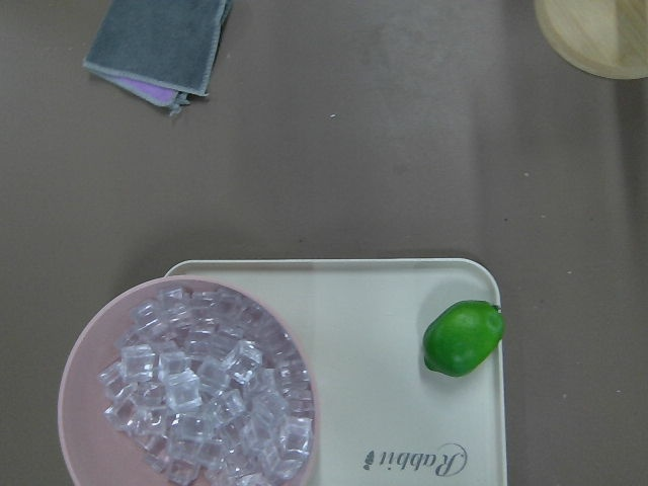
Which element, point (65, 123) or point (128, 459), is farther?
point (65, 123)

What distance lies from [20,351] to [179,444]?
21.4cm

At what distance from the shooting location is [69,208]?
475 mm

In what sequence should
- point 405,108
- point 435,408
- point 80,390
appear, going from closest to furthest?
point 80,390 < point 435,408 < point 405,108

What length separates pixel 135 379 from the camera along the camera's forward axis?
38.2cm

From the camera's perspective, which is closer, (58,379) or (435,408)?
(435,408)

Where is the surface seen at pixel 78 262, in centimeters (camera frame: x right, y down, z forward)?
(-24.7, 2.1, 46.8)

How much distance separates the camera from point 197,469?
379 mm

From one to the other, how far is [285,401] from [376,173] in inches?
8.41

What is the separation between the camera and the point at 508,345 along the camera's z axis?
1.319 ft

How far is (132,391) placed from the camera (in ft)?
1.26

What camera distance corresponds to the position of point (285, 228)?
0.44 m

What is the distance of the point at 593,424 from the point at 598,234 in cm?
15.9

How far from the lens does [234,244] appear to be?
0.45 meters

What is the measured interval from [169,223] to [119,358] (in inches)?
5.29

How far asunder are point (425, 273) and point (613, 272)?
0.510ft

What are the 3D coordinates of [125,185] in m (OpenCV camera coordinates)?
(-0.200, -0.056, 0.468)

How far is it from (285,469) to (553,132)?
358 mm

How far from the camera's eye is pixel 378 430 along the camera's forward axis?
1.343 feet

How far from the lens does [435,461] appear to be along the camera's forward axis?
0.40 metres

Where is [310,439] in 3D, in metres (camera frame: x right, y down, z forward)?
(-0.011, 0.143, 0.336)

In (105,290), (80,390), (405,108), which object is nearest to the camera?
(80,390)

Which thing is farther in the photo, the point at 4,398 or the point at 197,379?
the point at 4,398
